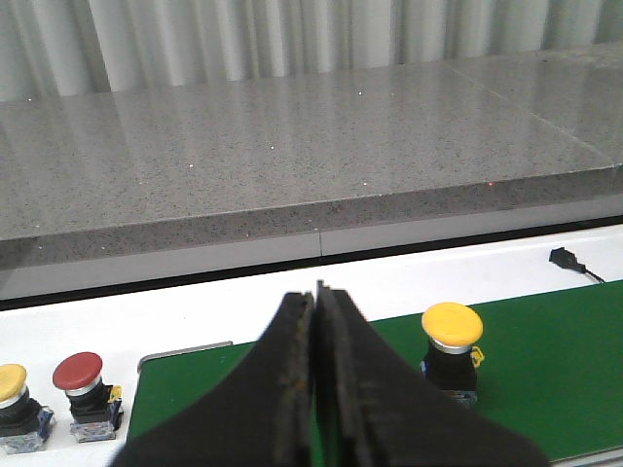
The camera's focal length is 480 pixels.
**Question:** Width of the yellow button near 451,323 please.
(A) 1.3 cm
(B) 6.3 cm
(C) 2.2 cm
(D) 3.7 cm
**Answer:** D

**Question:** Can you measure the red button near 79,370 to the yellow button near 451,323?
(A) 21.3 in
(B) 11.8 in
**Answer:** B

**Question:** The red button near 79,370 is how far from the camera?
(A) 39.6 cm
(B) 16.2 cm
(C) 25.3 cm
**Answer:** A

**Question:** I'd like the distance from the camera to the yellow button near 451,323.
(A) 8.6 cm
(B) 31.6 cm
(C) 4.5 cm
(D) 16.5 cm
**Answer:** B

